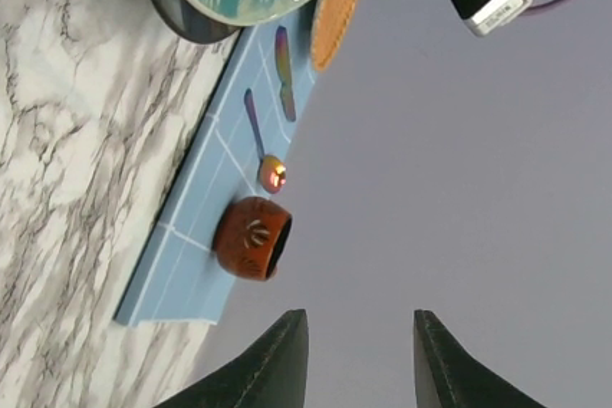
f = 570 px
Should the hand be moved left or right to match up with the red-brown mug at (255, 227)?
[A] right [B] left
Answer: B
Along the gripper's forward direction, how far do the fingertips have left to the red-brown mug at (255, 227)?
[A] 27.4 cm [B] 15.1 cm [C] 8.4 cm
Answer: A
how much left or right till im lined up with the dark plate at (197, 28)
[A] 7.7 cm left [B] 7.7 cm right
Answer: A
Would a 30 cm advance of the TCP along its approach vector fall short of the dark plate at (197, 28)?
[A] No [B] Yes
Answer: A
